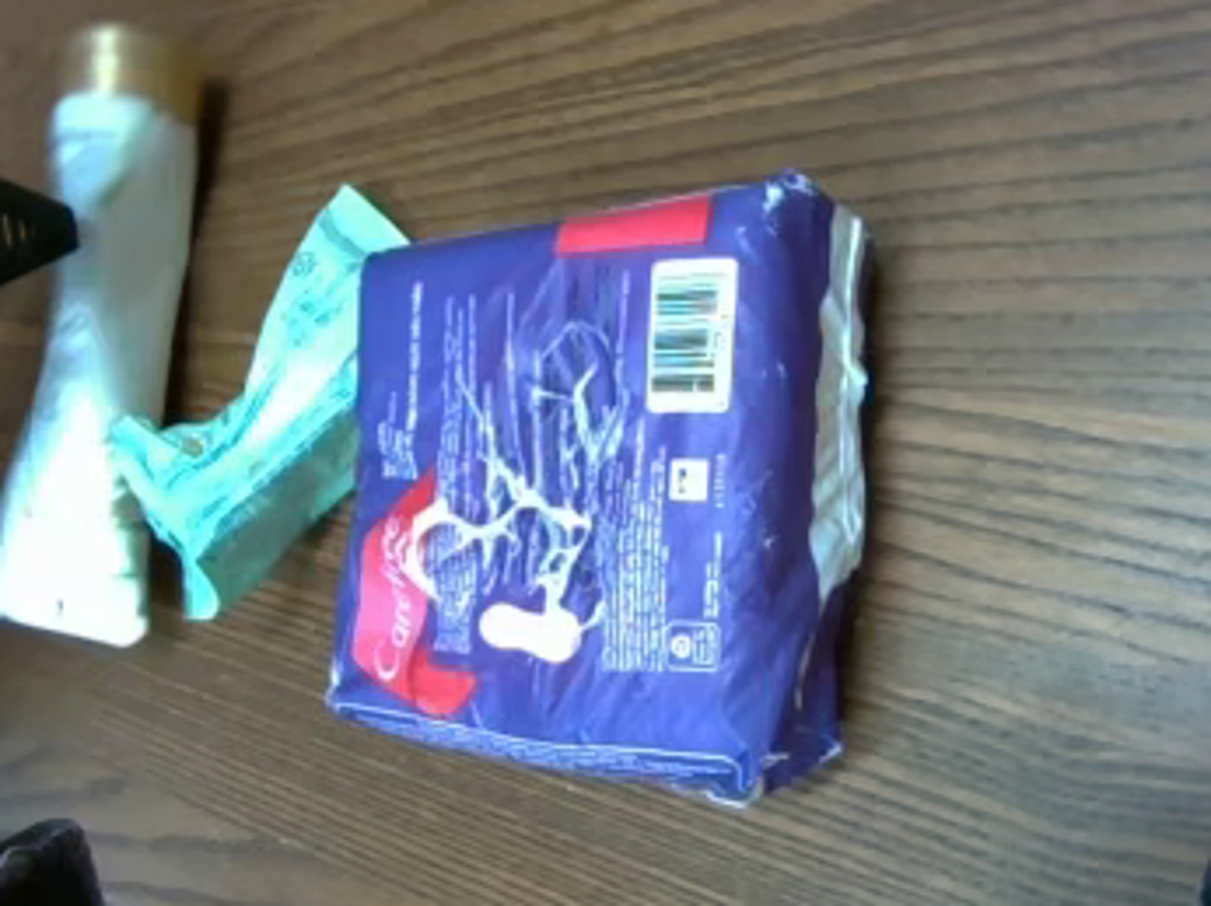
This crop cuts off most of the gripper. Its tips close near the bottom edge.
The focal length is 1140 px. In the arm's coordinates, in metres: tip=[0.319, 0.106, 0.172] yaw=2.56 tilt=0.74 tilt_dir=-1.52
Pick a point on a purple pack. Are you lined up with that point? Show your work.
Purple pack: pixel (607, 358)
Spot straight below the gripper: (1032, 737)
Error right in the image ≈ -0.076 m
Error up in the image ≈ 0.081 m
Image right, in the arm's axes = (cos(yaw), sin(yaw)) = (cos(2.56), sin(2.56)) = (-0.836, 0.549)
Image up, in the arm's axes = (-sin(yaw), cos(yaw)) = (-0.549, -0.836)
Move = error right × image right + error up × image up = -0.076 × (-0.836, 0.549) + 0.081 × (-0.549, -0.836) = (0.019, -0.109) m
Goal = tip + move = (0.319, 0.106) + (0.019, -0.109) = (0.338, -0.003) m
Distance to move = √(0.019² + (-0.109)²) = 0.111 m
Lined up (within 0.02 m)? 0.111 ≥ 0.02, so no
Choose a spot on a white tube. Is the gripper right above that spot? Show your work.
White tube: pixel (64, 561)
Spot straight below the gripper: (1032, 737)
Error right in the image ≈ -0.299 m
Error up in the image ≈ 0.045 m
Image right, in the arm's axes = (cos(yaw), sin(yaw)) = (cos(2.56), sin(2.56)) = (-0.836, 0.549)
Image up, in the arm's axes = (-sin(yaw), cos(yaw)) = (-0.549, -0.836)
Move = error right × image right + error up × image up = -0.299 × (-0.836, 0.549) + 0.045 × (-0.549, -0.836) = (0.225, -0.202) m
Goal = tip + move = (0.319, 0.106) + (0.225, -0.202) = (0.544, -0.096) m
Distance to move = √(0.225² + (-0.202)²) = 0.302 m
Lined up (within 0.02 m)? 0.302 ≥ 0.02, so no
